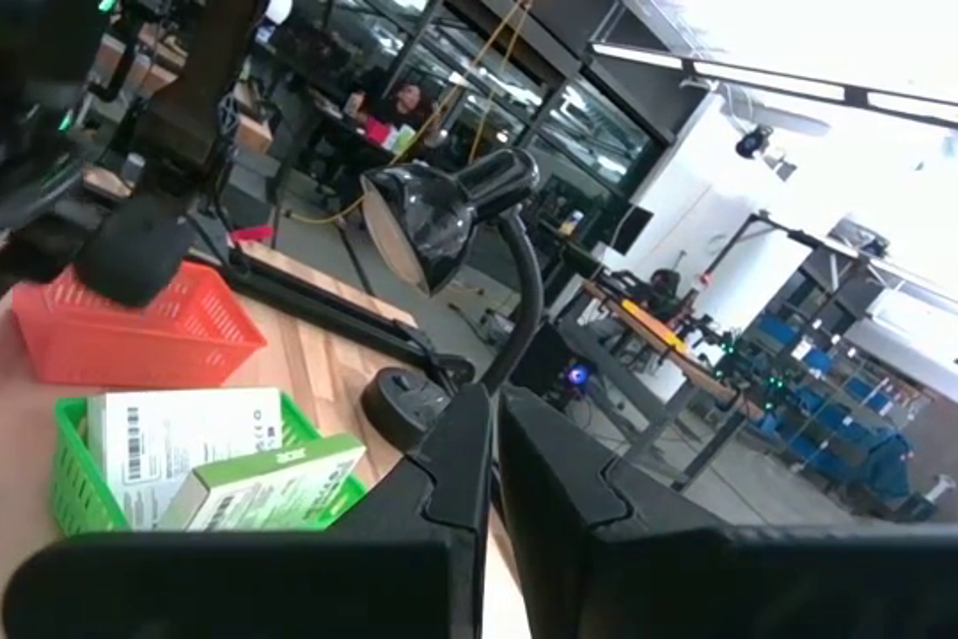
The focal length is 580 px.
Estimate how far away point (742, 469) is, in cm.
411.7
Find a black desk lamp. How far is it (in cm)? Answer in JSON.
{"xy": [426, 205], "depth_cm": 51.5}
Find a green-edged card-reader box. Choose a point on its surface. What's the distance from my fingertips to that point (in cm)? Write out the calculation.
Where the fingertips would meet: at (505, 414), depth: about 10.9 cm
Green-edged card-reader box: at (268, 489), depth: about 28.8 cm
Ahead = object depth - fingertip depth = 28.8 - 10.9 = 17.9 cm
Right of the fingertips: about -10.1 cm
Down from the fingertips: about 6.8 cm
Total distance = sqrt(ahead^2 + right^2 + down^2) = sqrt(17.9^2 + (-10.1)^2 + 6.8^2) = 21.6 cm
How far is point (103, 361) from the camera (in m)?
0.376
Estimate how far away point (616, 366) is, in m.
3.477
